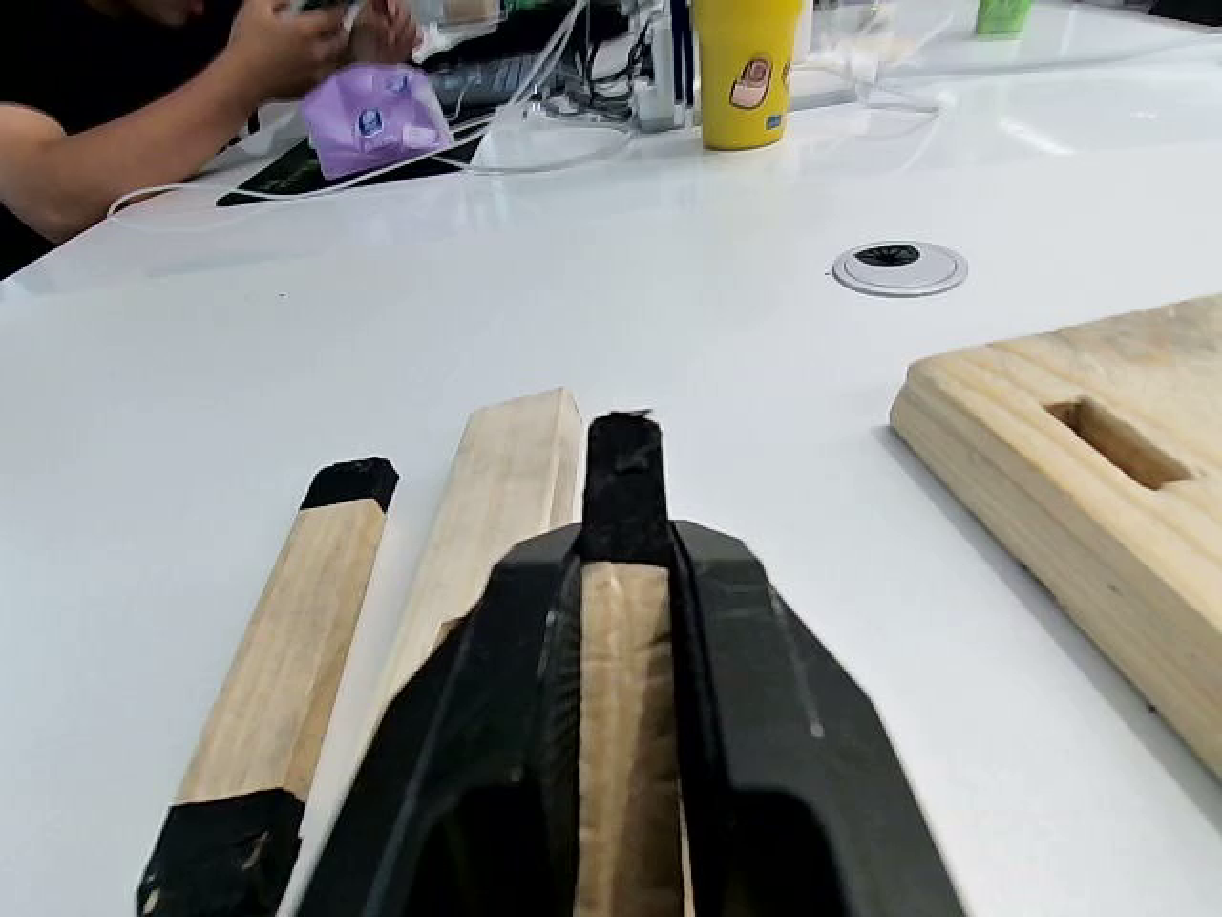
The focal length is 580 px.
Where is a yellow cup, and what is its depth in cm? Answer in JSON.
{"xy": [745, 33], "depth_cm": 42.0}
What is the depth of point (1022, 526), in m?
0.146
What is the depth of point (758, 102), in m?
0.448
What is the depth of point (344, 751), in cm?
13.0
